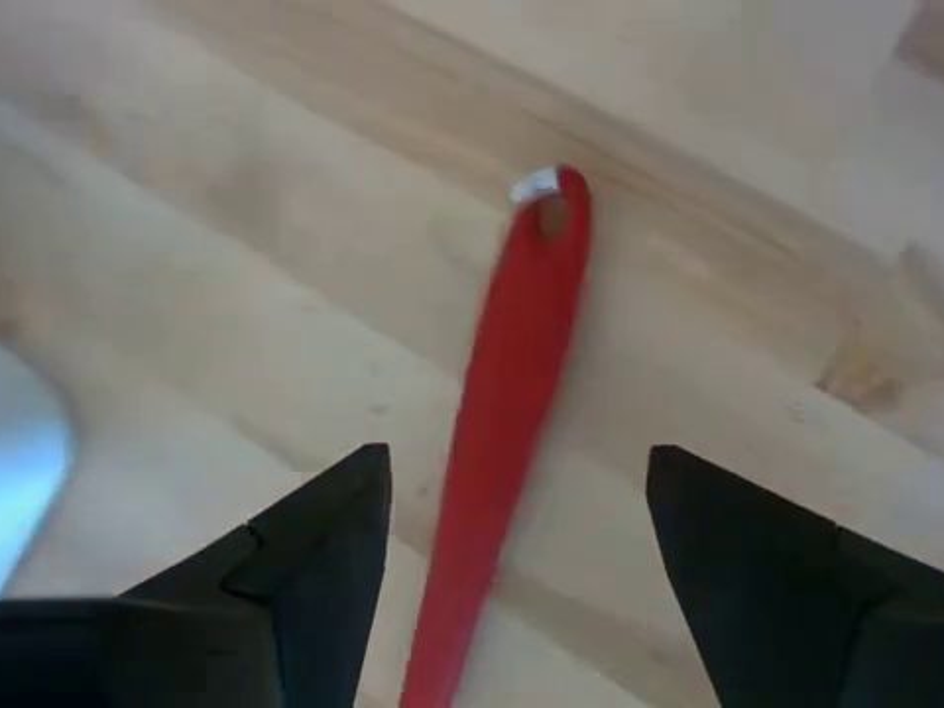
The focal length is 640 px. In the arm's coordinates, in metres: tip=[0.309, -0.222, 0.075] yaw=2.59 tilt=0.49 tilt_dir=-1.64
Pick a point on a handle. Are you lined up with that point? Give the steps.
Handle: pixel (518, 374)
Where the gripper would land: (559, 451)
Gap right in the picture ≈ -0.009 m
Gap up in the picture ≈ 0.020 m
Picture right, in the arm's axes = (cos(yaw), sin(yaw)) = (cos(2.59), sin(2.59)) = (-0.852, 0.524)
Picture up, in the arm's axes = (-sin(yaw), cos(yaw)) = (-0.524, -0.852)
Move = gap right * picture right + gap up * picture up = -0.009 * (-0.852, 0.524) + 0.020 * (-0.524, -0.852) = (-0.003, -0.022) m
Goal = tip + move = (0.309, -0.222) + (-0.003, -0.022) = (0.306, -0.244) m
Length of the move = sqrt((-0.003)^2 + (-0.022)^2) = 0.022 m
Lined up (within 0.02 m)? 0.022 >= 0.02, so no
